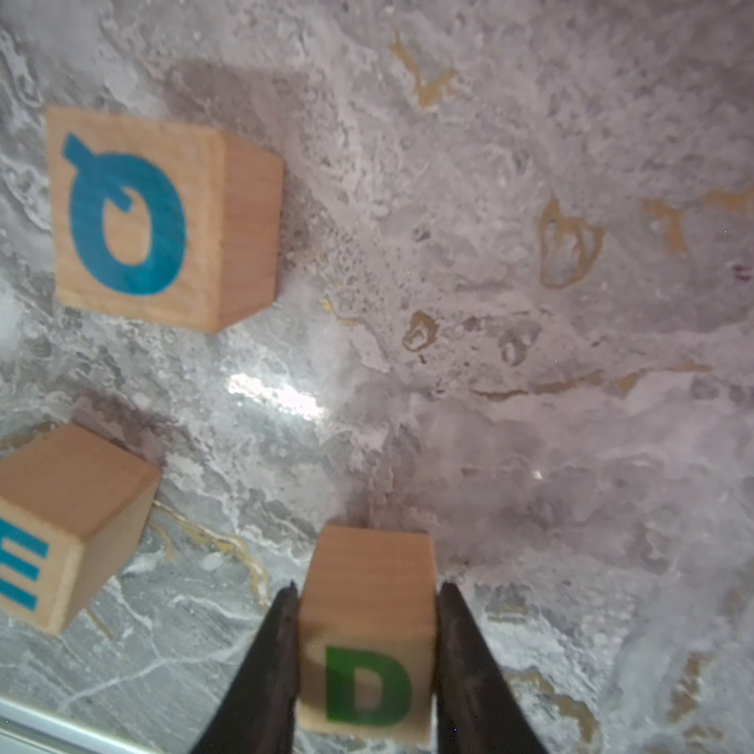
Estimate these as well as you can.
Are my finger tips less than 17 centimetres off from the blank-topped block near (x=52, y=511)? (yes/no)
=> yes
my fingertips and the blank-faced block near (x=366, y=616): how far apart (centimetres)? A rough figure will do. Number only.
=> 1
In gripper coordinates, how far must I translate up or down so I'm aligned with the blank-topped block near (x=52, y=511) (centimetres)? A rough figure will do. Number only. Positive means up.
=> 2
